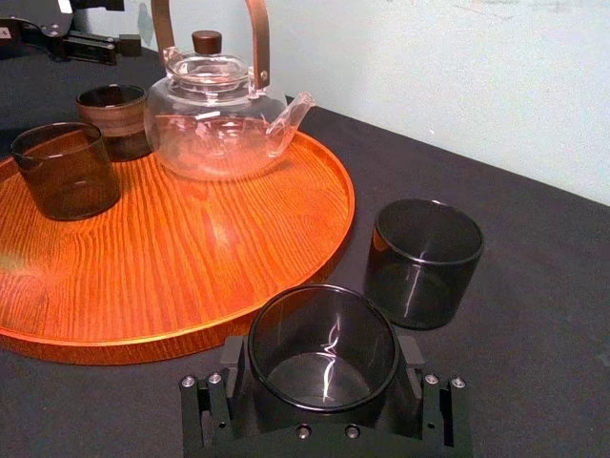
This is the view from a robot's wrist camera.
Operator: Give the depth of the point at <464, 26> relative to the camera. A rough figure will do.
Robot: 0.38 m
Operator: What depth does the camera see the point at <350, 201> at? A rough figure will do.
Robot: 0.32 m
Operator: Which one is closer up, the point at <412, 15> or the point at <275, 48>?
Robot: The point at <412, 15>
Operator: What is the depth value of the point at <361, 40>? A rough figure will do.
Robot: 0.47 m
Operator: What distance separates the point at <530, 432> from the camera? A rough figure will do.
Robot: 0.19 m
